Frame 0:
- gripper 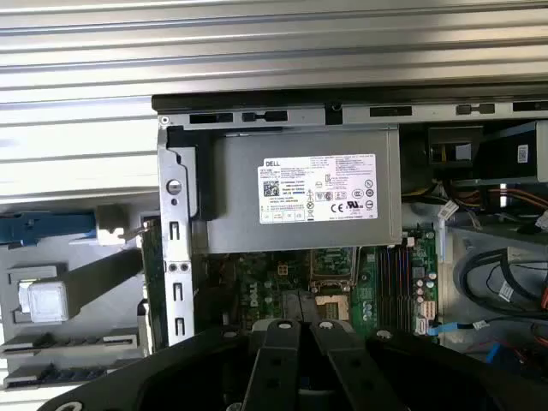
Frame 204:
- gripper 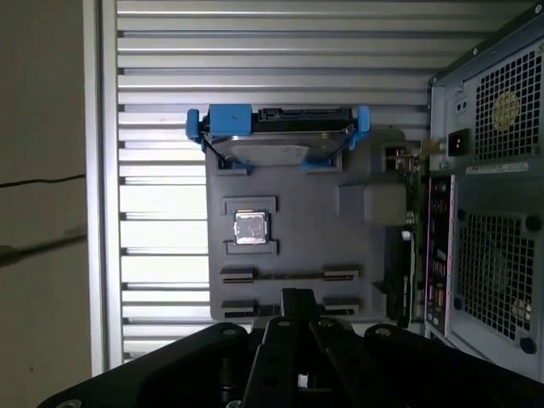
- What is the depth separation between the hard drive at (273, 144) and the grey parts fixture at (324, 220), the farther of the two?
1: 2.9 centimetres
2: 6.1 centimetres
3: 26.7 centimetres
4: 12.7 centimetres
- 4: 12.7 centimetres
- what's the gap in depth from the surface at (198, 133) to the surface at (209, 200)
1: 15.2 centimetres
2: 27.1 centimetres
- 1: 15.2 centimetres
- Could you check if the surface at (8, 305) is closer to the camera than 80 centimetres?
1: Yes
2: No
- 2: No
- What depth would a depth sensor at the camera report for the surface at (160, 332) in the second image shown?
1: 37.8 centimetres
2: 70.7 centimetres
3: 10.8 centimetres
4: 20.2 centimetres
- 1: 37.8 centimetres
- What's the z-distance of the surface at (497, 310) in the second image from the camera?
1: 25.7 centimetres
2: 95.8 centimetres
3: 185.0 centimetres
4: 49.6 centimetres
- 1: 25.7 centimetres
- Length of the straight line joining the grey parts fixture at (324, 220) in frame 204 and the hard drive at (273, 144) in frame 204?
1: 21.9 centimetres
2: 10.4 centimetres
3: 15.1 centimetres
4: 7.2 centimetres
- 3: 15.1 centimetres
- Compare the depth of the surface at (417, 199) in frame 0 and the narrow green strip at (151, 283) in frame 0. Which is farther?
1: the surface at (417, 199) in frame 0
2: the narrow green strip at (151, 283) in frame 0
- 1: the surface at (417, 199) in frame 0
